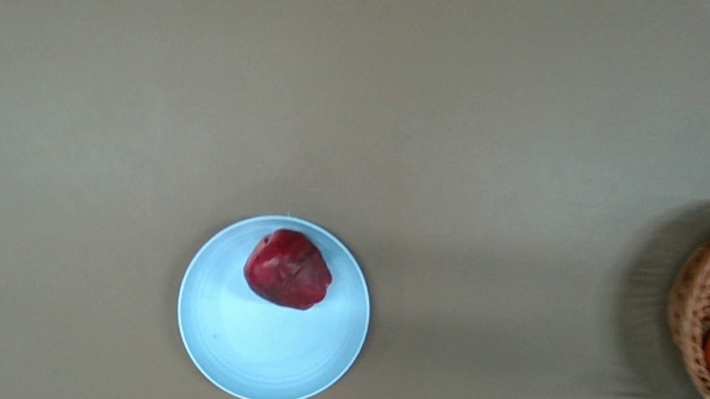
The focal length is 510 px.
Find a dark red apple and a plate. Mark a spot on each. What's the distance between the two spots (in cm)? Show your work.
Dark red apple: pixel (284, 270), depth ≈ 47.9 cm
Plate: pixel (270, 353), depth ≈ 55.8 cm
Gap across the image ≈ 9.5 cm
Depth gap = 55.8 - 47.9 = 7.9 cm
Straight-line distance = √(gap across the image² + depth gap²) = √(9.5² + 7.9²) = 12.4 cm
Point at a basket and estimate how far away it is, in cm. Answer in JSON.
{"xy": [696, 296], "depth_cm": 51.6}
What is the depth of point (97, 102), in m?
0.526
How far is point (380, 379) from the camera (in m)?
0.574
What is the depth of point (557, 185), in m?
0.560
